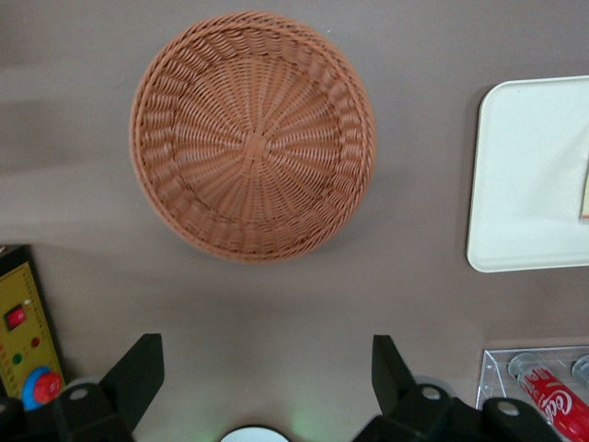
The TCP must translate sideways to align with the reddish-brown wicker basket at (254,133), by 4.0 cm to the left.
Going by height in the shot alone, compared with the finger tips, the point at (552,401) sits lower.
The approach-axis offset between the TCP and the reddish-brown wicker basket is 31.6 cm.
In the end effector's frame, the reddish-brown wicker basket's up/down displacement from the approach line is 11.9 cm up.
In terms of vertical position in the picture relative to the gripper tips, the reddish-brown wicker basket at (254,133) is further up.
